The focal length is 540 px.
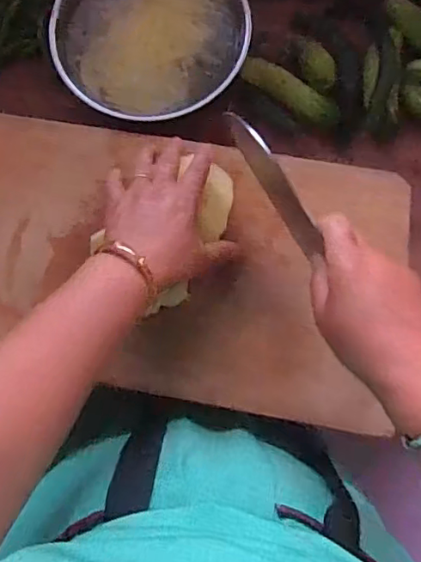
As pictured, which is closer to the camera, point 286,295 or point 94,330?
point 94,330

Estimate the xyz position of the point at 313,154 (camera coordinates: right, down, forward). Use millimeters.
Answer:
(109, -136, 571)

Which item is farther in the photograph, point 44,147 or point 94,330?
point 44,147

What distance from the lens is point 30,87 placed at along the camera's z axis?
605mm

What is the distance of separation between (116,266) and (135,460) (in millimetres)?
150

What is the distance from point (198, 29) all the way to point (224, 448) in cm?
40.3

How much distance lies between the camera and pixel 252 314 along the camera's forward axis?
510 mm

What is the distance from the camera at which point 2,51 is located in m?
0.589

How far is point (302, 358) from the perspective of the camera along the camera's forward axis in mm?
506

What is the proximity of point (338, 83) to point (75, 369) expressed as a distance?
40.5 cm

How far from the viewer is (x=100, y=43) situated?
547 millimetres

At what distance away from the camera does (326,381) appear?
1.641 ft

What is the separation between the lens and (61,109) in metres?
0.618

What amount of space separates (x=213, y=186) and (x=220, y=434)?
0.706ft

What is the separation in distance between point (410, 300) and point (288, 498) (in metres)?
0.164

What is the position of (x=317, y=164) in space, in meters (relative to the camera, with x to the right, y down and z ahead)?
(0.103, -0.114, 0.521)

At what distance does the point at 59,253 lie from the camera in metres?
0.515

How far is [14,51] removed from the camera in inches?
23.32

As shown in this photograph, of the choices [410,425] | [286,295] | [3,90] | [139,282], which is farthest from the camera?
[3,90]

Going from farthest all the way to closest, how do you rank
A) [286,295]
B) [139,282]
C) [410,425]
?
[286,295] → [139,282] → [410,425]

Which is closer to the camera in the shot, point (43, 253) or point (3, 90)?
point (43, 253)

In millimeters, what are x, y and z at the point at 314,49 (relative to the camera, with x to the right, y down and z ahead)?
(114, -253, 564)

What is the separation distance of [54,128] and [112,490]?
0.326m
